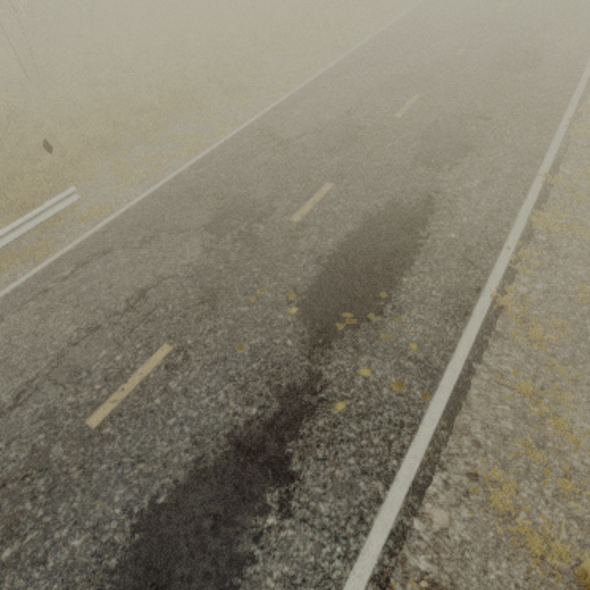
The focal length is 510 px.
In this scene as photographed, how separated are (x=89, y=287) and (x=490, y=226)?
7.10m

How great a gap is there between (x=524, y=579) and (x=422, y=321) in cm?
338

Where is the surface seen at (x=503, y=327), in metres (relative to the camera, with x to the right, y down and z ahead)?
(3.01, 0.46, 7.57)

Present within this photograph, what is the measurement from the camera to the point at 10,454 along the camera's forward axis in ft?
20.1

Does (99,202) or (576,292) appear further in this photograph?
(99,202)

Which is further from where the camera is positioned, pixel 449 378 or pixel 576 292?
pixel 576 292

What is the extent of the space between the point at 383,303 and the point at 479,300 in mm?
1454

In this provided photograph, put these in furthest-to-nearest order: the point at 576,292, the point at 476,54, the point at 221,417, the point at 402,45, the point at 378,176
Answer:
the point at 402,45
the point at 476,54
the point at 378,176
the point at 576,292
the point at 221,417

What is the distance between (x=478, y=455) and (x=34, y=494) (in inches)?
202

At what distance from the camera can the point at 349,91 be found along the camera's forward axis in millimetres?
14312

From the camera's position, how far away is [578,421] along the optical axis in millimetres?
6412

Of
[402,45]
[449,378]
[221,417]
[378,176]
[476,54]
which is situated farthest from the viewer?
[402,45]

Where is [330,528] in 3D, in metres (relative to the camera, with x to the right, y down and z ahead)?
(0.36, 2.42, 5.40)

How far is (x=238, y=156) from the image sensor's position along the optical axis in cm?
1183

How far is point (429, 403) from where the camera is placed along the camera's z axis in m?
6.51

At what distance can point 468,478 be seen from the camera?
593 cm

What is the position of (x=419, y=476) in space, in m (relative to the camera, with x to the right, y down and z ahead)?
(1.38, 2.02, 5.85)

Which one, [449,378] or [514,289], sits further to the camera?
[514,289]

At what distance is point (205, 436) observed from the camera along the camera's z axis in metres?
6.19

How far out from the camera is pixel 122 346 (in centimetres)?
737

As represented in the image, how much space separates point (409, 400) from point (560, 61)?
1330 cm

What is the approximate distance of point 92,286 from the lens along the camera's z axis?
8.52 meters

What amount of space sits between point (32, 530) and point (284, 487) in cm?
275
